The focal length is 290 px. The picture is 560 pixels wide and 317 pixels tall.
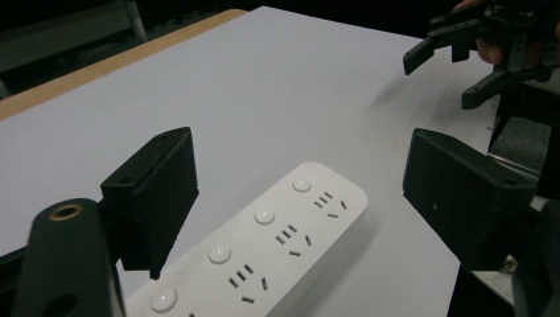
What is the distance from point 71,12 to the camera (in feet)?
4.412

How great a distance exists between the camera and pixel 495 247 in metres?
0.074

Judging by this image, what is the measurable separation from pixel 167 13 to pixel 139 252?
6.436 feet

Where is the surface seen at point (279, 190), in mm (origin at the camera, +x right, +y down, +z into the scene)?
(-1, 26, 234)

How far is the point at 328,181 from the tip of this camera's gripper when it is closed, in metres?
0.133

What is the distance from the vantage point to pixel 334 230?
0.677 feet

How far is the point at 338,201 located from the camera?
0.737 ft

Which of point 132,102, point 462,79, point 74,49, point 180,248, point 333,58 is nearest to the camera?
point 180,248

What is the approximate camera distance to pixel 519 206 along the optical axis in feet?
0.230

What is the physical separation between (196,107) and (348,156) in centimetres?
20.8

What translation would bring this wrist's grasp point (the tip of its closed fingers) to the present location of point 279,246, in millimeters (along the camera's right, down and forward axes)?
(-10, 59, 86)

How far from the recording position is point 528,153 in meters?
0.977

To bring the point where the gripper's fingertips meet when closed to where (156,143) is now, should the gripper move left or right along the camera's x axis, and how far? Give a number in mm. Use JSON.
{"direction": "left", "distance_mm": 49}

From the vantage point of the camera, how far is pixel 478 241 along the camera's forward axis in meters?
0.075

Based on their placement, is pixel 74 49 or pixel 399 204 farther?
pixel 74 49

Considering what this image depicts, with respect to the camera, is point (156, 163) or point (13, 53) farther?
point (13, 53)

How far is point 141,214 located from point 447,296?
0.709 feet

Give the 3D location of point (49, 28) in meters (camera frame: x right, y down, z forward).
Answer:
(-1.047, -0.592, 1.292)

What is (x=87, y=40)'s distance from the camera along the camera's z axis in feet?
4.708

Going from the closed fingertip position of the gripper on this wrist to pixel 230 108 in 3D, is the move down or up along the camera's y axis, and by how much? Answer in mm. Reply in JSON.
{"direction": "up", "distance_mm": 67}

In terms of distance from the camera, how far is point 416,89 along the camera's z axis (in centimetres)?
40.3

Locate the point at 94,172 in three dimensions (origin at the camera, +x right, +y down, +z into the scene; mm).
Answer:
(-193, 14, 295)

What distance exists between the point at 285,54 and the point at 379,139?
0.254 m

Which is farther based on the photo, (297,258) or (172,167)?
(297,258)

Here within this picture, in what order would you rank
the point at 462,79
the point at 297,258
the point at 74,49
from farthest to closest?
the point at 74,49 > the point at 462,79 > the point at 297,258

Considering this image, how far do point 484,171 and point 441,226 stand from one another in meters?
0.023
